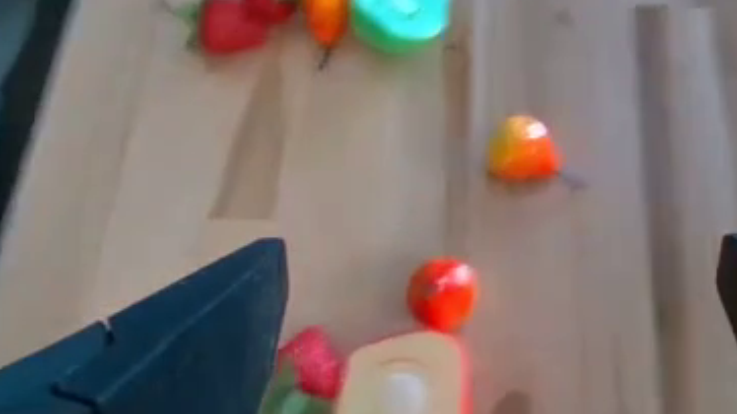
How far must I translate sideways so my jaws align with the small red fruit at x=443, y=285?

1.5 centimeters to the left.

Suppose you drive the end effector forward by 18 centimeters. Would you still come up short of the small red fruit at x=443, y=285? Write 1 for yes and 0 for no.

0

